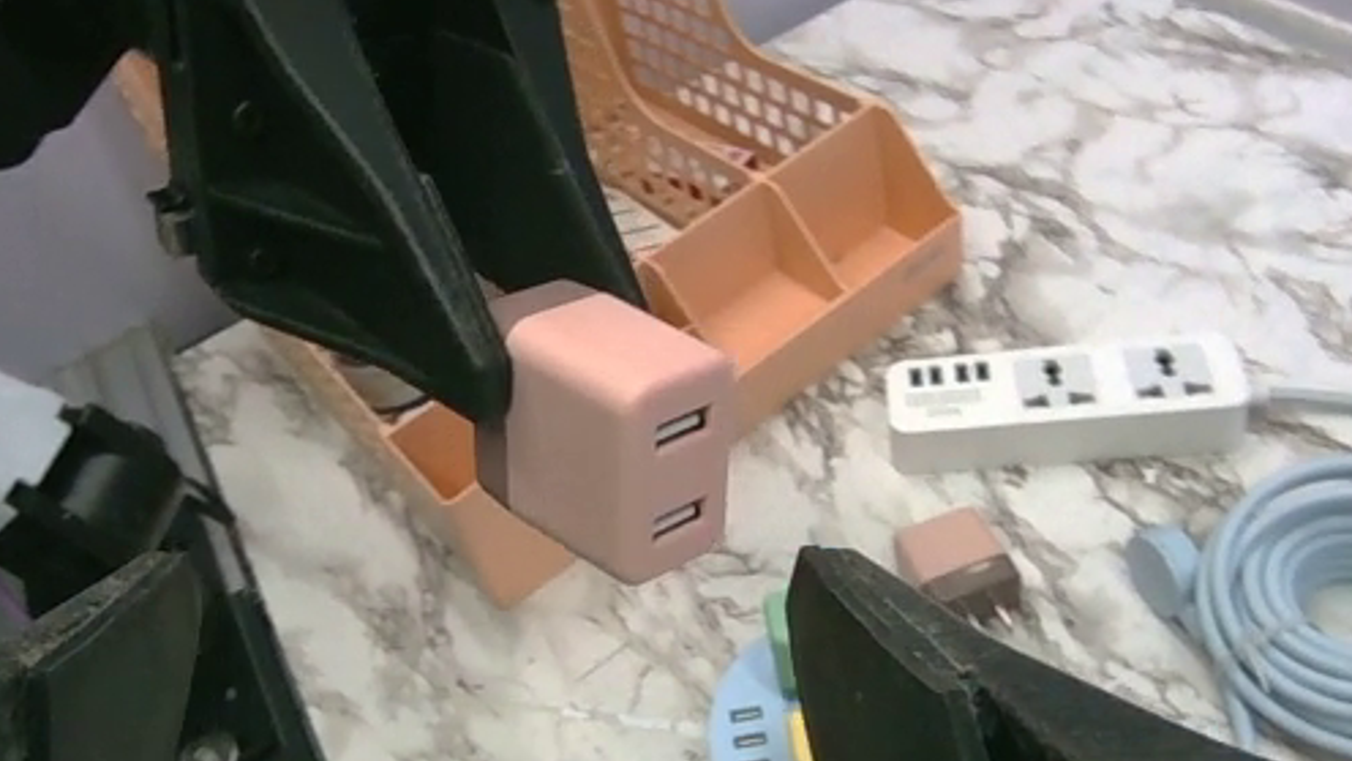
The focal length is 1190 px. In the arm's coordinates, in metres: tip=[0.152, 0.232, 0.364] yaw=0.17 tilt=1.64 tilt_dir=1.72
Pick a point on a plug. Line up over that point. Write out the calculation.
Plug: at (611, 443)
Where the gripper would land: below the image
Gap right in the image ≈ 0.012 m
Gap up in the image ≈ 0.039 m
Image right, in the arm's axes = (cos(yaw), sin(yaw)) = (cos(0.17), sin(0.17)) = (0.986, 0.169)
Image up, in the arm's axes = (-sin(yaw), cos(yaw)) = (-0.169, 0.986)
Move = gap right · image right + gap up · image up = 0.012 · (0.986, 0.169) + 0.039 · (-0.169, 0.986) = (0.005, 0.040) m
New position = tip + move = (0.152, 0.232) + (0.005, 0.040) = (0.157, 0.272) m
Distance to move = √(0.005² + 0.040²) = 0.040 m
Lined up to begin with (within 0.02 m)? 0.040 ≥ 0.02, so no
